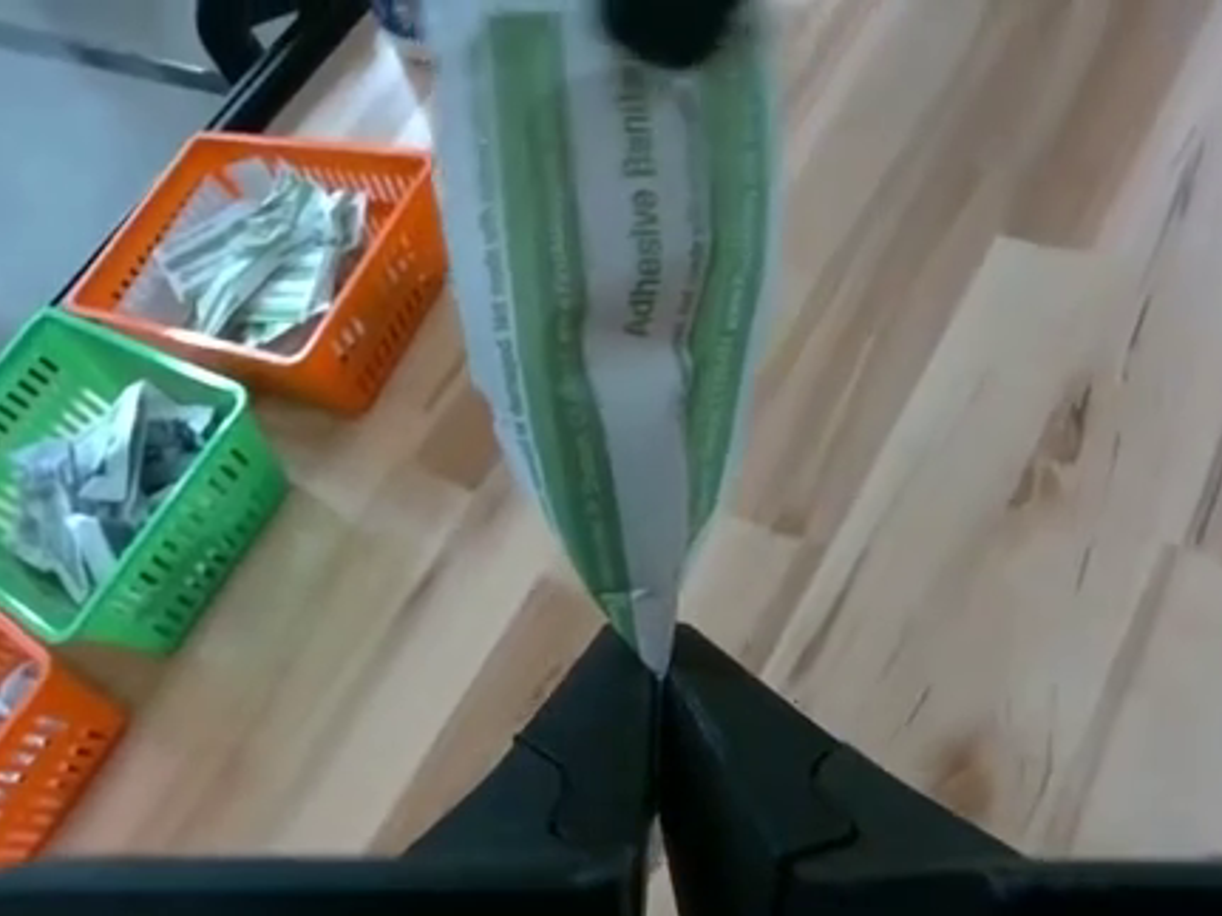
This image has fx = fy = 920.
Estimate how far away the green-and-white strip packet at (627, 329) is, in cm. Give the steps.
Real size ≈ 3.0 cm
Edges: (465, 343), (761, 318)
Apparent size = √((761 − 465)² + (343 − 318)²) = 297 px
Depth = focal length × real size / apparent size = 920 × 3.0 / 297 = 9.3 cm
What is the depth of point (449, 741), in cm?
31.3
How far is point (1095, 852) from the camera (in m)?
0.24
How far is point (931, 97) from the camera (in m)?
0.39
